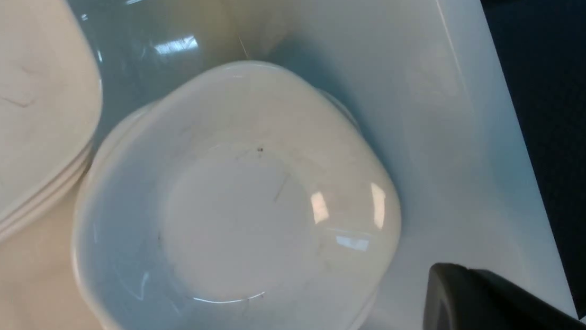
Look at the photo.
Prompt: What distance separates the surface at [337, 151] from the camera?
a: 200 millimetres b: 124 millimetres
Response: a

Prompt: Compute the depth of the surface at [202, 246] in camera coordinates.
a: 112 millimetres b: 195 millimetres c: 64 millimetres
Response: b

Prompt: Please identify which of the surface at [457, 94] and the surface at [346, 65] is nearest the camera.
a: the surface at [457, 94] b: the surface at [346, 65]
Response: a

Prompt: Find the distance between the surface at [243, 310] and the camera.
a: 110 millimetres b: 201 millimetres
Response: b

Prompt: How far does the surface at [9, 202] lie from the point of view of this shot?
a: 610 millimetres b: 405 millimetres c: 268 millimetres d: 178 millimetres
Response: d

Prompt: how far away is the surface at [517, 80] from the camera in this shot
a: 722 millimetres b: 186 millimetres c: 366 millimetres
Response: c

